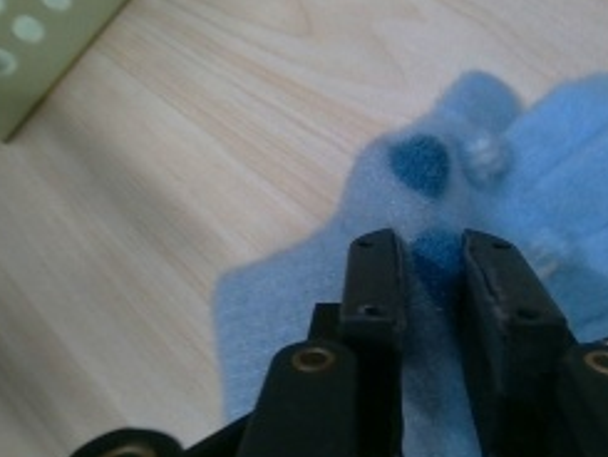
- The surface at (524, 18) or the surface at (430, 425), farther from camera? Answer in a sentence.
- The farther one is the surface at (524, 18).
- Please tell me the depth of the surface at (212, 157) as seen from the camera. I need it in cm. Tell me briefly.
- Roughly 18.3 centimetres.
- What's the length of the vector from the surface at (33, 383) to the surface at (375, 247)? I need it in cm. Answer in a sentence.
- I'd say 13.9 centimetres.
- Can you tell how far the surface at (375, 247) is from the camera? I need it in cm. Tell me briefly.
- About 10.2 centimetres.
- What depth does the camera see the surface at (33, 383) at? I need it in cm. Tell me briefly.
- 18.5 centimetres or so.
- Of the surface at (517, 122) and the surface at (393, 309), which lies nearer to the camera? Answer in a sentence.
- The surface at (393, 309) sits closer.
